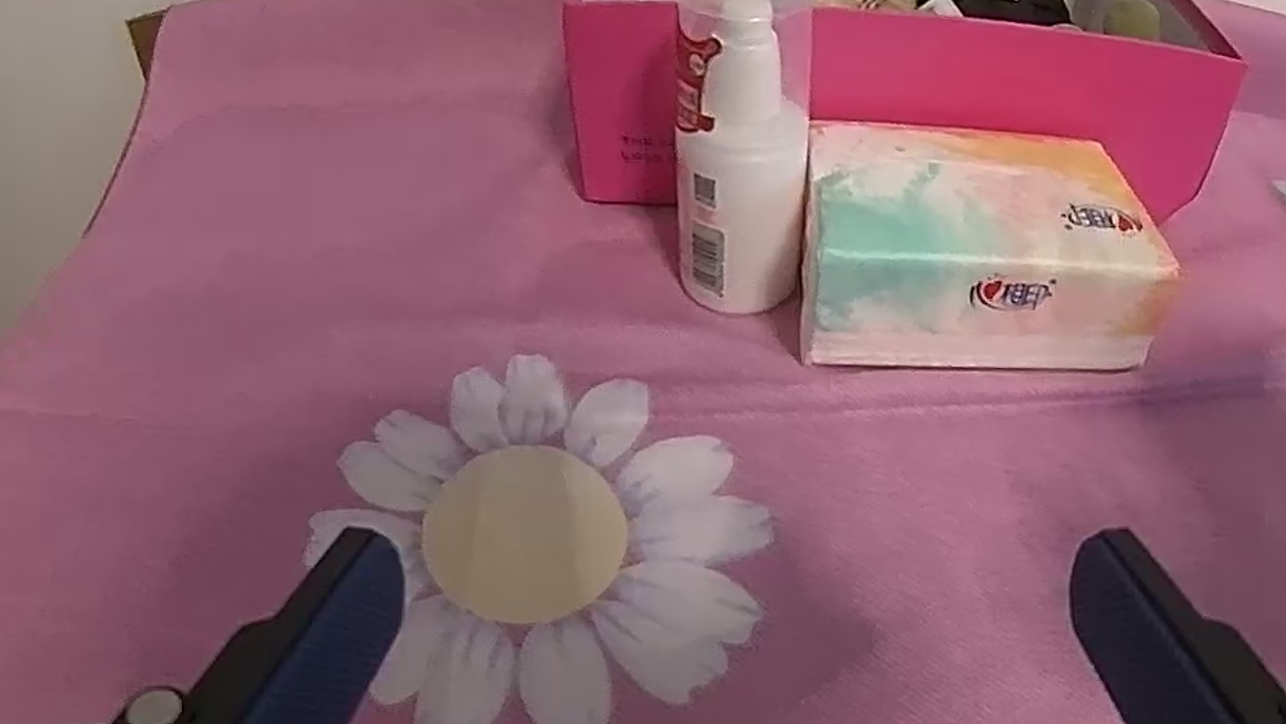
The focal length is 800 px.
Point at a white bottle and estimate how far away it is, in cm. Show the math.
Location: (734, 173)
Opposite edges: (676, 150), (807, 150)
Size in the image = 807 - 676 = 131 px
Physical size: about 4.4 cm
Depth = focal length * physical size / size in the image = 800 * 4.4 / 131 = 26.9 cm
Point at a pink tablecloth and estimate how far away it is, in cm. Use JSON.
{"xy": [247, 277], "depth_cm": 31.0}
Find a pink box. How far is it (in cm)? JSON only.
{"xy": [1026, 95], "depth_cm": 29.4}
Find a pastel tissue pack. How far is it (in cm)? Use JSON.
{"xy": [974, 264], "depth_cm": 24.0}
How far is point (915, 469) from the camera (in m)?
0.243
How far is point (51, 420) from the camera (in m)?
0.241
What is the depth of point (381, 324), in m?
0.289
